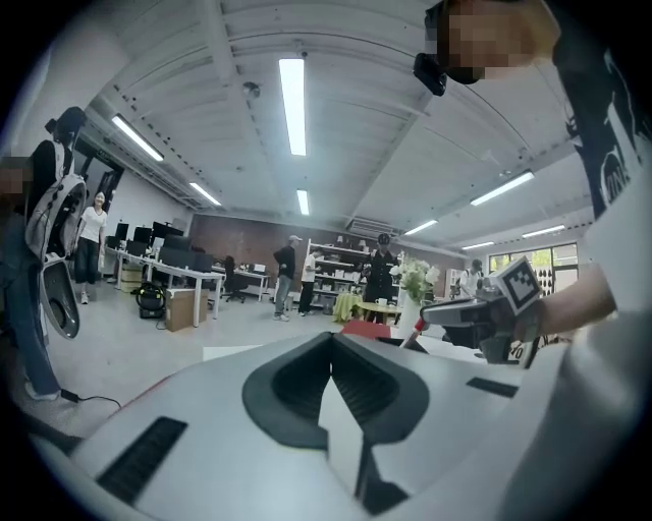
Q: Give me the range from the camera to the spot at <417, 134>.
(a) 2.31 m
(b) 1.50 m
A: b
Q: Tell me the distance from the viewpoint to the spot at <336, 317>.
(a) 3.18 m
(b) 13.08 m
(c) 6.45 m
(d) 26.53 m
A: a
Q: how far between the spot at <242, 325> and the spot at <379, 262>
(a) 4.05 m
(b) 1.33 m
(c) 7.07 m
(d) 2.32 m
A: d
Q: i need the depth for the spot at <214, 312>
(a) 2.11 m
(b) 0.98 m
A: a
Q: Which has the lower depth value, the spot at <209, 308> or the spot at <379, 262>?
(a) the spot at <209, 308>
(b) the spot at <379, 262>
A: b
Q: Tell me the distance from the camera to the spot at <222, 203>.
(a) 4.02 m
(b) 2.65 m
(c) 1.75 m
(d) 6.08 m
A: a
Q: Can you estimate how far the spot at <214, 312> is from the spot at <336, 317>?
(a) 1.61 m
(b) 2.34 m
A: b
